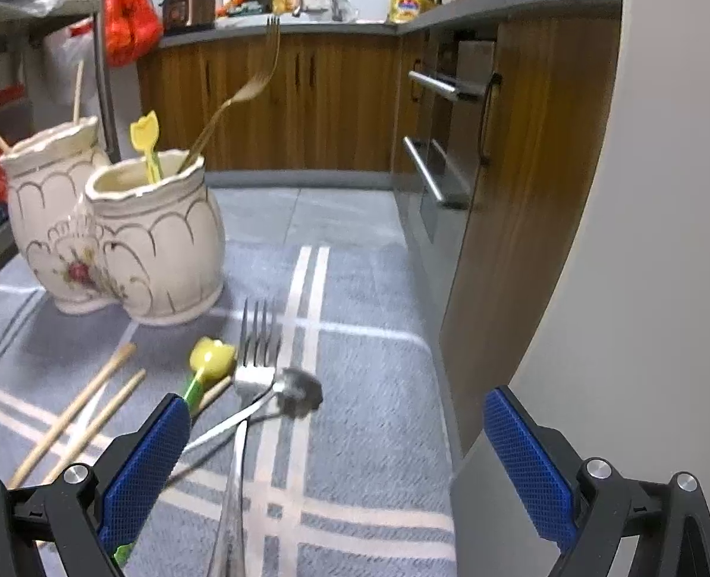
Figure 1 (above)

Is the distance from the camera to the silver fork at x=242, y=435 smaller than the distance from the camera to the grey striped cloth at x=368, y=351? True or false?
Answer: true
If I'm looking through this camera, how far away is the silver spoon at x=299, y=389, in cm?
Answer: ~19.0 centimeters
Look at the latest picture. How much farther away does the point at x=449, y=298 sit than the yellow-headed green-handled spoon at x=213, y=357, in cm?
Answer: ~53.8 centimeters
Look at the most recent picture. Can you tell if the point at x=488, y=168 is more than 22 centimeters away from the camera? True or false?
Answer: true
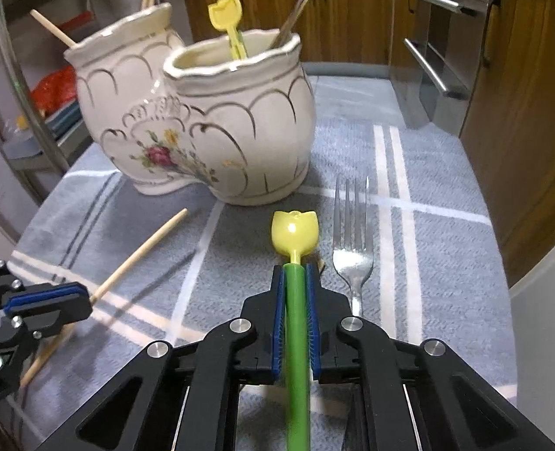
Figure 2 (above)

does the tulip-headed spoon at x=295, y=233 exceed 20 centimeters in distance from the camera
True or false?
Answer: false
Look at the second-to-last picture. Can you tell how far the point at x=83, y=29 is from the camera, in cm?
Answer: ~62.1 centimeters
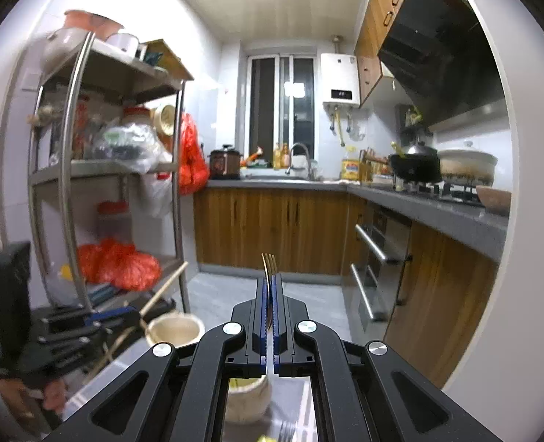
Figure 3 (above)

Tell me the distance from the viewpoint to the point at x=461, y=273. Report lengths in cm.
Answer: ~27.0 centimeters
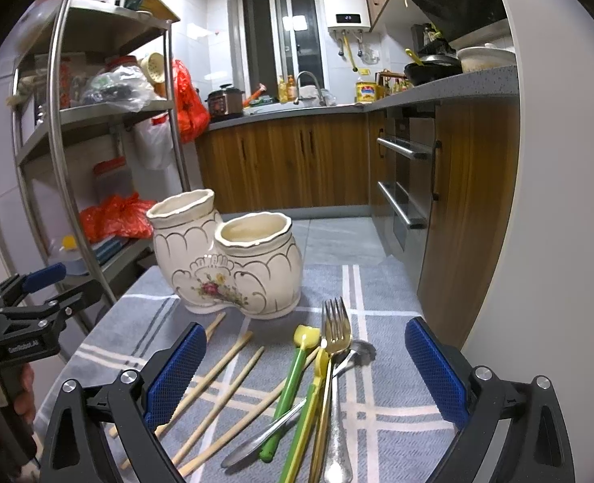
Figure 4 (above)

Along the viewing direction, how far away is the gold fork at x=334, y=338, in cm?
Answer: ~21.5 centimeters
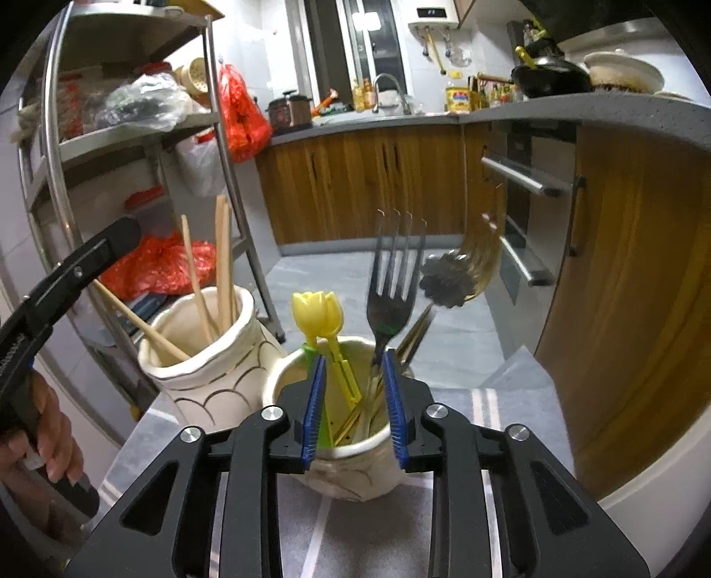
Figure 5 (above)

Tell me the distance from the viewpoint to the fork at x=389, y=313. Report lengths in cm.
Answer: ~13.3 centimeters
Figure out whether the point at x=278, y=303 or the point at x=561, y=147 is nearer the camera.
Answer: the point at x=561, y=147
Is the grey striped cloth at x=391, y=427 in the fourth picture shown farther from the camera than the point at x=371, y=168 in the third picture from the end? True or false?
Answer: false
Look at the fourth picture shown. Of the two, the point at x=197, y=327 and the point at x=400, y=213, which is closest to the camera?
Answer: the point at x=197, y=327
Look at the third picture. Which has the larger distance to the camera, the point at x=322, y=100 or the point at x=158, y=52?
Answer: the point at x=322, y=100
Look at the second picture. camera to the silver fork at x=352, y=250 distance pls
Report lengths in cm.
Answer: ~15.0 centimeters
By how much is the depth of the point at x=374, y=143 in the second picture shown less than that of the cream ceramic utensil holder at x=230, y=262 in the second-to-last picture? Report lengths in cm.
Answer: 3.2 centimeters
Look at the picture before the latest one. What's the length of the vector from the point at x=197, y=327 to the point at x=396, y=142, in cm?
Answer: ~94.8 centimeters
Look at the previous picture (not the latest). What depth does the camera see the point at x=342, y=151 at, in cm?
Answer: ~153.6 centimeters
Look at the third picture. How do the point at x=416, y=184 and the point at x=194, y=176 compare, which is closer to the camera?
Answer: the point at x=416, y=184
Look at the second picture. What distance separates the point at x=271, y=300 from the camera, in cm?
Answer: ~9.6 centimeters
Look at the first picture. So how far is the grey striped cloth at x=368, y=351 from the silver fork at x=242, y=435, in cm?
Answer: ~8.8 centimeters
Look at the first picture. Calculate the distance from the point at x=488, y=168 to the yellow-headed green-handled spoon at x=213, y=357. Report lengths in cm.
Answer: ~49.0 centimeters
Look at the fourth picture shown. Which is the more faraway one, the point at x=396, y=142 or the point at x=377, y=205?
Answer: the point at x=377, y=205
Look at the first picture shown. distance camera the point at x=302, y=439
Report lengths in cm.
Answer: ~16.6 centimeters
